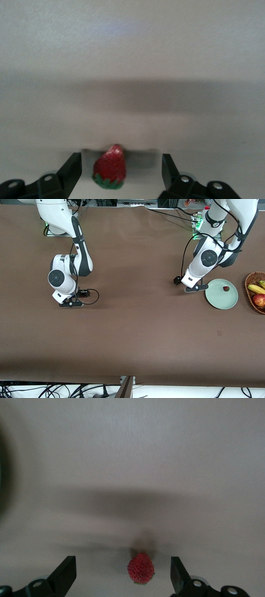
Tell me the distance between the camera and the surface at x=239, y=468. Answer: about 17.5 cm
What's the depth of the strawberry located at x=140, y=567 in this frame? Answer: about 17.3 cm
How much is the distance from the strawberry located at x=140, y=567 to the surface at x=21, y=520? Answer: about 14.8 cm
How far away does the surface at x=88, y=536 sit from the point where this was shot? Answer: about 19.2 cm
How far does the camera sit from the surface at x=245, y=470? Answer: about 17.6 cm
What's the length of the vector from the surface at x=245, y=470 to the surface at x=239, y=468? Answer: about 0.8 cm
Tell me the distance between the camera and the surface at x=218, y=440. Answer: about 16.9 cm
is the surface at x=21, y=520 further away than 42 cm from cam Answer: no
